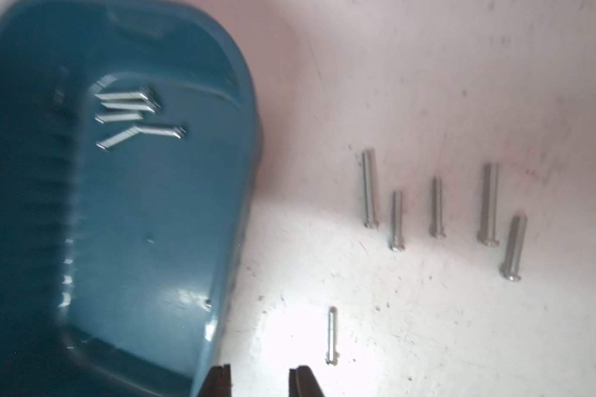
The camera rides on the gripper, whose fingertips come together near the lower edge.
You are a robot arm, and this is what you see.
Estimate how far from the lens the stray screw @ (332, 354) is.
roughly 0.188m
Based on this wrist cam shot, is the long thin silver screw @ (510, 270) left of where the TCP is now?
no
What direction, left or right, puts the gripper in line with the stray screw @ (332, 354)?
right
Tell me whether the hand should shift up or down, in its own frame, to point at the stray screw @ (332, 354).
down
